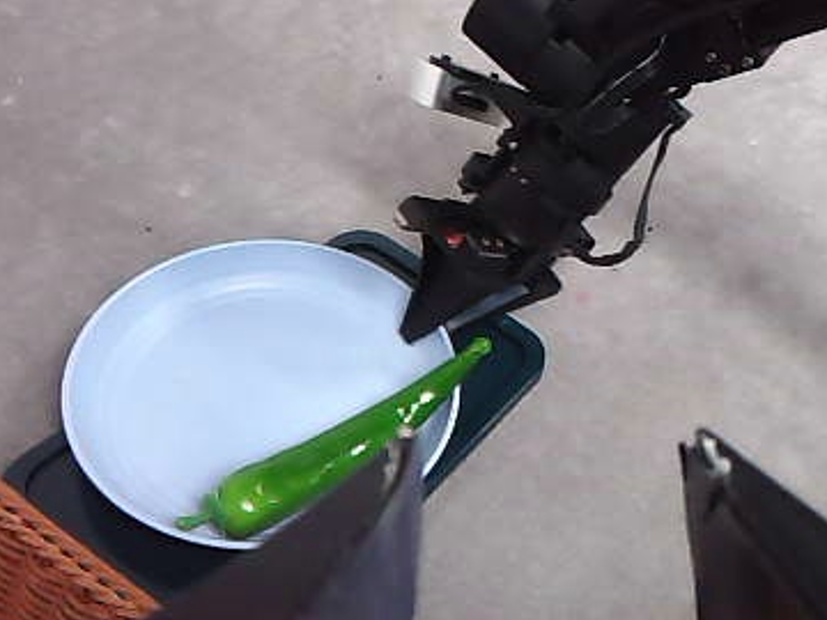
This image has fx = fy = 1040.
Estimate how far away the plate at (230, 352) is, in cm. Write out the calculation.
True span ~ 20.1 cm
Edges: (106, 497), (355, 255)
Span in pixels = sqrt((355 - 106)**2 + (497 - 255)**2) = 347 px
Distance = focal length * true span / span in pixels = 1040 * 20.1 / 347 = 60.2 cm
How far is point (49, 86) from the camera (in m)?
0.74
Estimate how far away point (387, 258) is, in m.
0.67
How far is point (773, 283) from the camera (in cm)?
71.3
